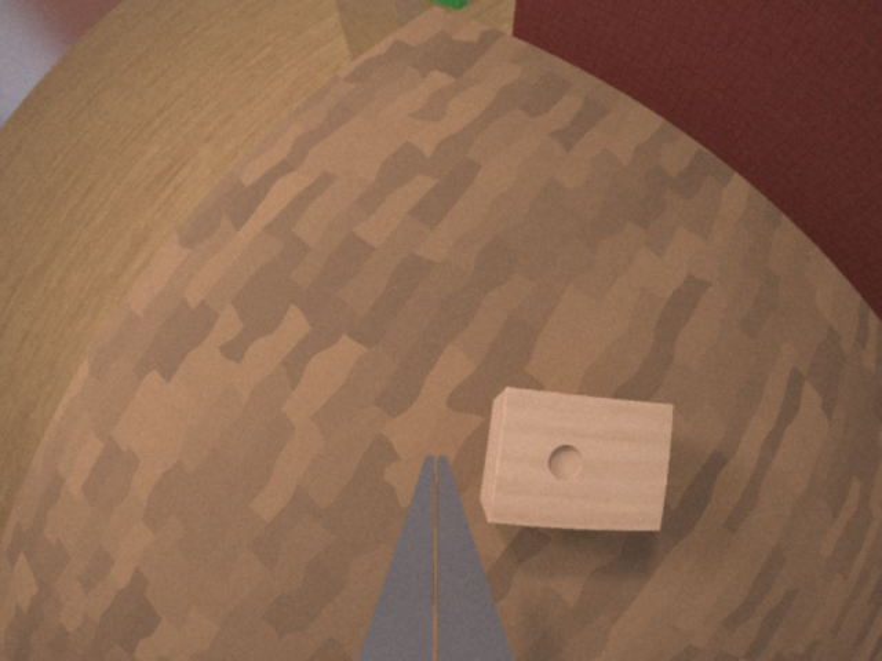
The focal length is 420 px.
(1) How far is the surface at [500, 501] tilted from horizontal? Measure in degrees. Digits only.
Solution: 1
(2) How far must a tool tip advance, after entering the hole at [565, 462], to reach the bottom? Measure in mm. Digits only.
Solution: 4
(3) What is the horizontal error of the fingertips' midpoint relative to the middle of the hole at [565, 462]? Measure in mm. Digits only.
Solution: 56
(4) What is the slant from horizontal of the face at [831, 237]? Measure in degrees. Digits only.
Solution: 90
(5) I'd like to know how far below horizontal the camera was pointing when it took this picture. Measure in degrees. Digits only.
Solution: 75
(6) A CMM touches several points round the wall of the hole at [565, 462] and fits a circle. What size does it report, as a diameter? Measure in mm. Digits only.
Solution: 17
